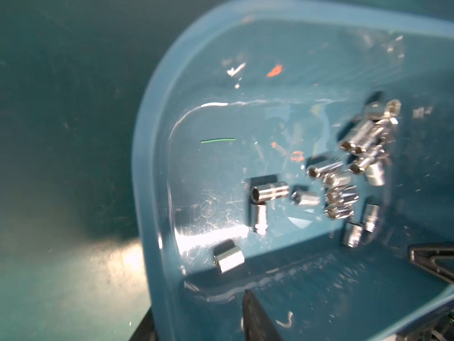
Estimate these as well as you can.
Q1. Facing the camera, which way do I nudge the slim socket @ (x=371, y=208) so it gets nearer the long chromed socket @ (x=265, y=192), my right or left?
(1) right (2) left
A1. (1) right

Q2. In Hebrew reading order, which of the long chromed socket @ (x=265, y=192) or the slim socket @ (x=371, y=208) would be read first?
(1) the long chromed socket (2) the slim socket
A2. (2) the slim socket

